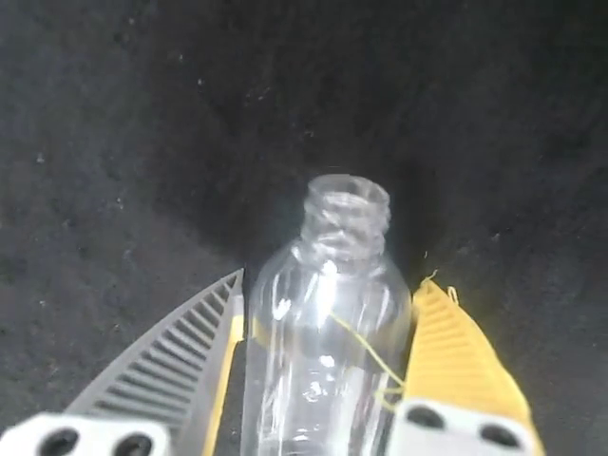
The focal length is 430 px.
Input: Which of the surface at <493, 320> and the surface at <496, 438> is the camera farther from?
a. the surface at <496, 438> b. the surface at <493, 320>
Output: b.
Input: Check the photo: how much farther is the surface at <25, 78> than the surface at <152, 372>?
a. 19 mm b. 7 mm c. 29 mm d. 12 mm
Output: c.
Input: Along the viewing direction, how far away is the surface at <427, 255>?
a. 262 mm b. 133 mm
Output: b.
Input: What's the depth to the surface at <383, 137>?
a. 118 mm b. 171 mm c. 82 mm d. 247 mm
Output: a.
